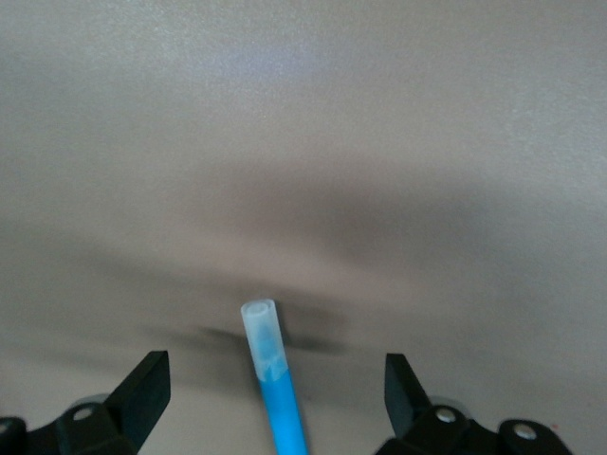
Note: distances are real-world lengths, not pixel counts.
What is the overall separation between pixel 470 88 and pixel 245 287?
0.402ft

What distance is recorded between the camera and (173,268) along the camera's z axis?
0.530 ft

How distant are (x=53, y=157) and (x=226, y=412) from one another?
141mm

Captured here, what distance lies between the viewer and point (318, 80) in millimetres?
138

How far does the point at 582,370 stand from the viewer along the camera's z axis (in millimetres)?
173

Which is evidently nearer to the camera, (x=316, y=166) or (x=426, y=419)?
(x=426, y=419)

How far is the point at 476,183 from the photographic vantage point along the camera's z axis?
149 mm

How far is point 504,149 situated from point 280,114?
90 millimetres

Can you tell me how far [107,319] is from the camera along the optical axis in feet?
0.555

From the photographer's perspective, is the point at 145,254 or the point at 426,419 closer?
the point at 426,419

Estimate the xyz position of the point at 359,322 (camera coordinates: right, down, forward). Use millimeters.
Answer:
(25, 43, 168)

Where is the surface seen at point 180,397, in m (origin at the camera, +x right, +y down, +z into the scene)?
(-0.062, 0.084, 0.181)

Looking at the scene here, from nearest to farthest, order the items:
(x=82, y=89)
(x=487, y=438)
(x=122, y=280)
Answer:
(x=487, y=438) → (x=82, y=89) → (x=122, y=280)

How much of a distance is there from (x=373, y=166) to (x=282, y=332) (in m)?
0.085

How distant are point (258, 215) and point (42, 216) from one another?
0.093 metres

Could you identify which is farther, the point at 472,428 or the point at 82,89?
the point at 82,89

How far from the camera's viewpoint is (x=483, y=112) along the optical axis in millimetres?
141

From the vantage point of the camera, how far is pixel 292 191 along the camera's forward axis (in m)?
0.151

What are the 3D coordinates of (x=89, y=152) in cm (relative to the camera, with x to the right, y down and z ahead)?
(-8.8, -3.1, 14.7)

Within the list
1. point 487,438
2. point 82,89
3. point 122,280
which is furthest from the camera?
point 122,280

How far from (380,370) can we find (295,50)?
0.475 ft

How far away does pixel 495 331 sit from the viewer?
16.8cm

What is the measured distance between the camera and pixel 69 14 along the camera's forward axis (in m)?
0.133
